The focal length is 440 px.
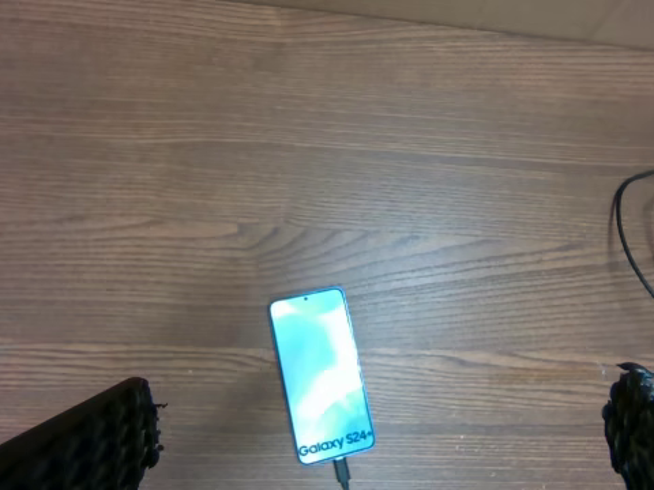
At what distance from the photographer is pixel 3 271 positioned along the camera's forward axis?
0.45 meters

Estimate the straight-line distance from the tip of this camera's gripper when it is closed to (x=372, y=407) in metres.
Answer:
0.36

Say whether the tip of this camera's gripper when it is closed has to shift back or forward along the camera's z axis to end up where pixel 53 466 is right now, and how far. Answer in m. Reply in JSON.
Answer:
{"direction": "back", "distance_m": 0.030}

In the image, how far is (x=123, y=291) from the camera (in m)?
0.45

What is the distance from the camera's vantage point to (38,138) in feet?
1.54

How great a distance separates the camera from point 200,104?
484 mm

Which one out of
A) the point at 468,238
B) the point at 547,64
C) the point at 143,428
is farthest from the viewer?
the point at 547,64

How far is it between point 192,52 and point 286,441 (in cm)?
41.6

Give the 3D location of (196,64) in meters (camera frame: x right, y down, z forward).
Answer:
(-0.139, -0.195, 0.491)

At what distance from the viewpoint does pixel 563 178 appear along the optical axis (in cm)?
48.5

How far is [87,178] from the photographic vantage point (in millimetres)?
464

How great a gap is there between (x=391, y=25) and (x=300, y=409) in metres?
0.43

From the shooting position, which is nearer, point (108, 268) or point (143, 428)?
point (143, 428)

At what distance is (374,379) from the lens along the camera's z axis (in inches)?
17.25

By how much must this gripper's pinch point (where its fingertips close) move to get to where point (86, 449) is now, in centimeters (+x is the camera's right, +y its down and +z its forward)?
(-4.5, -0.2, -2.4)

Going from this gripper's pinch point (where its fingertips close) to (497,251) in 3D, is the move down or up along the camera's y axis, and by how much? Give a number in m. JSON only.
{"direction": "up", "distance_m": 0.027}

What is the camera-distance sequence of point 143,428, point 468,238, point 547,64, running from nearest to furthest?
point 143,428
point 468,238
point 547,64

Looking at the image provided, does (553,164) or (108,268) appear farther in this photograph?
(553,164)

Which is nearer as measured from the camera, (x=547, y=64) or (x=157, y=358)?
(x=157, y=358)

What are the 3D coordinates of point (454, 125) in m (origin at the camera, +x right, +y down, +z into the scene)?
(0.145, -0.135, 0.490)

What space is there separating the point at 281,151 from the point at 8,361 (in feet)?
1.05

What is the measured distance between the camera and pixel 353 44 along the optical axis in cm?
50.4

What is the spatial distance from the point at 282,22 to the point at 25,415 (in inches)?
18.47

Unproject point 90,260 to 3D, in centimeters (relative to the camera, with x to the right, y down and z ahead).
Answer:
(-22.7, 1.5, 45.0)

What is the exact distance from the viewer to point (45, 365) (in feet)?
1.42

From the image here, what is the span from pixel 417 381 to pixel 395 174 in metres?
0.22

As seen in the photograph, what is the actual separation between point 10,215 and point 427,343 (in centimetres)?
42.7
